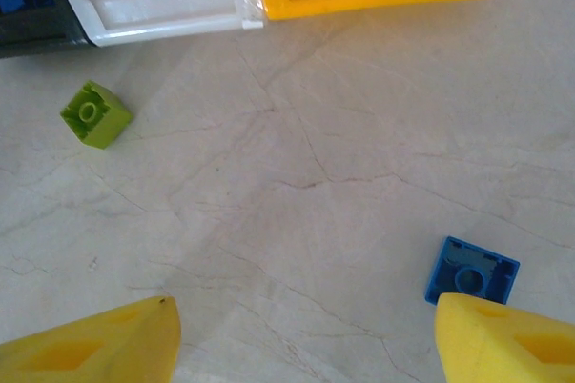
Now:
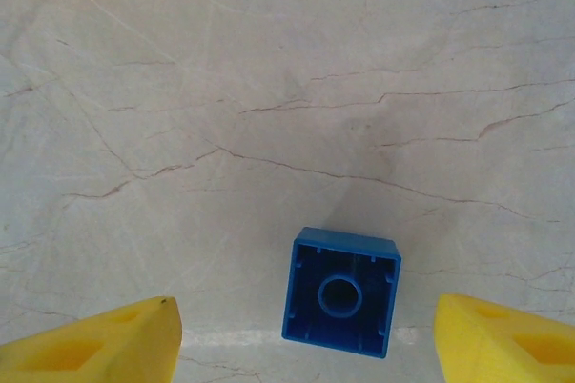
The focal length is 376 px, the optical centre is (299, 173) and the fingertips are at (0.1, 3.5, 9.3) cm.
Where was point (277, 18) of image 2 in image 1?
[451, 101]
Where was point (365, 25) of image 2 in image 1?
[511, 117]
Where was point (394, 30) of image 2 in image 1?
[530, 124]
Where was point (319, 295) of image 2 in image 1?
[456, 278]
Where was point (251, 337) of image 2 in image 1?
[384, 308]
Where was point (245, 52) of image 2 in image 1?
[425, 118]
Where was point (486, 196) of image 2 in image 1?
out of view
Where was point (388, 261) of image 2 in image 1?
[509, 264]
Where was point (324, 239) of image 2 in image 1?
[465, 242]
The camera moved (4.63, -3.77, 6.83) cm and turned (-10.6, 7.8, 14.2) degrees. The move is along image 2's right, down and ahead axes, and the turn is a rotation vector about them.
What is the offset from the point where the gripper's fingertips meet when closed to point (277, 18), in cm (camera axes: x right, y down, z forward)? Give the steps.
Match in image 1: (451, 101)
Lens distortion: small
Without the rotation = (451, 101) rotated by (10.6, -7.8, -14.2) degrees = (371, 0)
Parallax in x = 371 - 277 = 94 px
Pixels from centre = 371 - 299 = 72 px
Depth = (focal length * move right - pixels from centre * move ahead) / parallax = (376 * 4.63 - 72 * 6.83) / 94 = (1740.88 - 491.76) / 94 = 1249.12 / 94 = 13.3 cm
Right of the camera = (x - centre x) * depth / focal length = (277 - 299) * 13.3 / 376 = -0.8 cm
Down from the camera = (y - centre y) * depth / focal length = (18 - 173) * 13.3 / 376 = -5.5 cm
Offset = (right, down, depth) - fingertips = (-0.8, -5.5, 13.3) - (0.1, 3.5, 9.3) = (-0.9, -9.0, 4.0) cm
Is that point where the fingertips would close? no
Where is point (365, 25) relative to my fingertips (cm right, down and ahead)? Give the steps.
Match in image 1: (511, 117)
Lens distortion: small
Without the rotation = (511, 117) rotated by (10.6, -7.8, -14.2) degrees = (430, 5)
Parallax in x = 430 - 365 = 65 px
Pixels from centre = 430 - 299 = 131 px
Depth = (focal length * move right - pixels from centre * move ahead) / parallax = (376 * 4.63 - 131 * 6.83) / 65 = (1740.88 - 894.73) / 65 = 846.15 / 65 = 13.0 cm
Right of the camera = (x - centre x) * depth / focal length = (365 - 299) * 13.0 / 376 = 2.3 cm
Down from the camera = (y - centre y) * depth / focal length = (25 - 173) * 13.0 / 376 = -5.1 cm
Offset = (right, down, depth) - fingertips = (2.3, -5.1, 13.0) - (0.1, 3.5, 9.3) = (2.2, -8.6, 3.7) cm
Is that point where the fingertips would close? no
